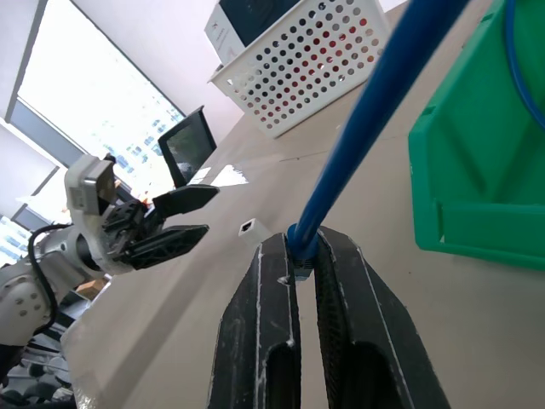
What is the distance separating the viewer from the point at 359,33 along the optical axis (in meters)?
0.411

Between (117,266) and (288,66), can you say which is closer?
(117,266)

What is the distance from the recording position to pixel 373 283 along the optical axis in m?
0.069

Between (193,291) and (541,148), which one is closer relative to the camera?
(541,148)

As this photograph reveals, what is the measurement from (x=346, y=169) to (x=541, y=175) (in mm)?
185

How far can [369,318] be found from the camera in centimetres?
6.1

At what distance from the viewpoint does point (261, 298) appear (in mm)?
66

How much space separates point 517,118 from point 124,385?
0.408m

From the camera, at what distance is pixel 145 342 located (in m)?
0.370

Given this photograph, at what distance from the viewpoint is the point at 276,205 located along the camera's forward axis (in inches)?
14.96

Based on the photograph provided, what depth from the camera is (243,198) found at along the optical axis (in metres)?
0.461

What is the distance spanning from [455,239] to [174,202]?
0.289 meters

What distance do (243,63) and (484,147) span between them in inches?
14.59

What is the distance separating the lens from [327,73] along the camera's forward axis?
0.455 m

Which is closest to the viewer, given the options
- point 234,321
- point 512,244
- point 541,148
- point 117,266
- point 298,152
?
point 234,321

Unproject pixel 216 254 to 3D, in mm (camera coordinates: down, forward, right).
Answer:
(58, 396, -60)

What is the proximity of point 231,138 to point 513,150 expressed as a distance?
0.602 meters

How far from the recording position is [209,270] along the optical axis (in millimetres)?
380

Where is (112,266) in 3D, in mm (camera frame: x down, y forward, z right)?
(60, 327, -152)

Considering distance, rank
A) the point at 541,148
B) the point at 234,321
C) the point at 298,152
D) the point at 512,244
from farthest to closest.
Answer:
1. the point at 298,152
2. the point at 541,148
3. the point at 512,244
4. the point at 234,321

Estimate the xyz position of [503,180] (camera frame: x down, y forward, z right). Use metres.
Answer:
(-0.014, 0.193, 0.137)

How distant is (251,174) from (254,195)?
0.068m

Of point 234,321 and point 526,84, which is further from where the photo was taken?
point 526,84
